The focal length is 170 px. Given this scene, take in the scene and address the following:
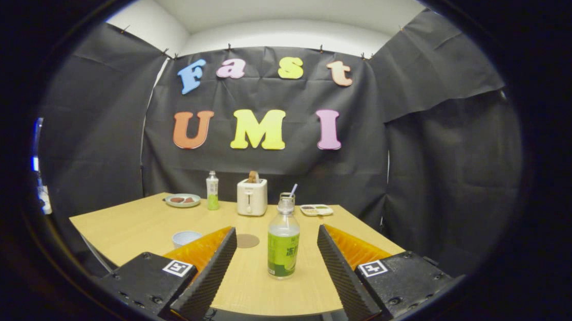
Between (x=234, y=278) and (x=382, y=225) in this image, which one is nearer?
(x=234, y=278)

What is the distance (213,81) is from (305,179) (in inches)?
41.39

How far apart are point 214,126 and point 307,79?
76.1 centimetres

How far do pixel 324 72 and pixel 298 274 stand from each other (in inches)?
53.00

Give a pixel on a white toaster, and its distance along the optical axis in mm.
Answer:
(252,197), 687 mm

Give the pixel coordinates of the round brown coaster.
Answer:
(248, 240)

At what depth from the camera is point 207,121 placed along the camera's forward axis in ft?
3.268

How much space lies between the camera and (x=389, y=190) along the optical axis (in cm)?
94.8

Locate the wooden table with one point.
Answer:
(142, 224)

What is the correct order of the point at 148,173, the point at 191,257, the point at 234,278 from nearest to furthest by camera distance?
the point at 191,257
the point at 234,278
the point at 148,173

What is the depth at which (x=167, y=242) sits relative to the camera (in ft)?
1.069

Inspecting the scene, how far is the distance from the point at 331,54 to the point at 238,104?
93.4cm

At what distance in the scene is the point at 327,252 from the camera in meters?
0.110

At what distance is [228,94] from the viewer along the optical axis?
101.7cm

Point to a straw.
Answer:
(295, 187)

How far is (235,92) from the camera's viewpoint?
102.2cm

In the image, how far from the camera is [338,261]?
0.085 metres

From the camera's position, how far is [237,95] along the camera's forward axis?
1.022 metres

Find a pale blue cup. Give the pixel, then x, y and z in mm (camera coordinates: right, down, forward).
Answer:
(185,237), at (-223, 199, 276)

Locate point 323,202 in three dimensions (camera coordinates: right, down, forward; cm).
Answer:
(24.2, 30.6, 99.8)

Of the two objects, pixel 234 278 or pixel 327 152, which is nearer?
pixel 234 278

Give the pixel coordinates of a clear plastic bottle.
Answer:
[283,243]

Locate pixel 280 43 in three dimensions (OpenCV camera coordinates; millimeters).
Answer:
(-31, -1160, 1069)
